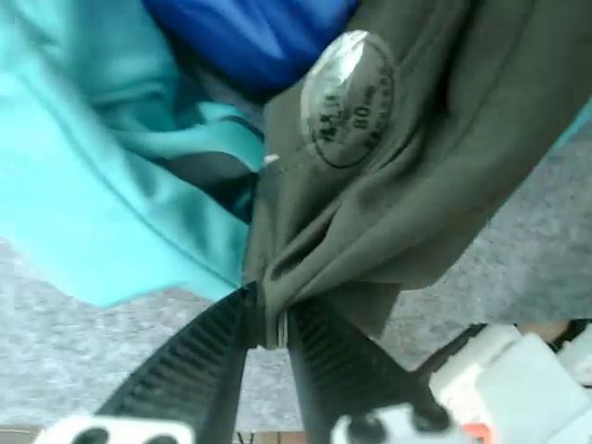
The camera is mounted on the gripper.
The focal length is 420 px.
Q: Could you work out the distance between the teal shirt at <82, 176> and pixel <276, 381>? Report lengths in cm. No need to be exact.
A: 17 centimeters
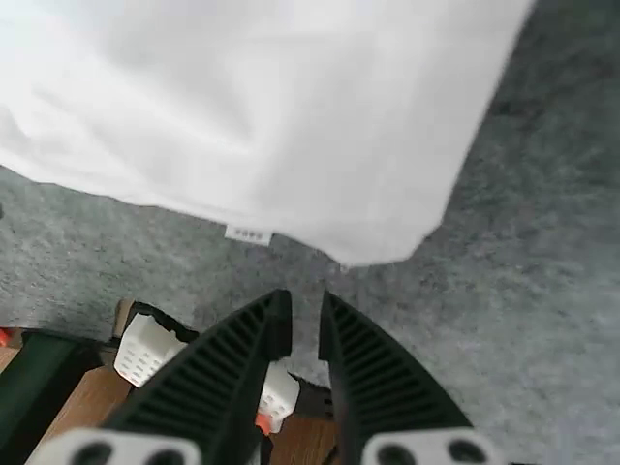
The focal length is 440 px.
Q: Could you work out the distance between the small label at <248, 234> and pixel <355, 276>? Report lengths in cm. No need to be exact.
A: 4 centimeters
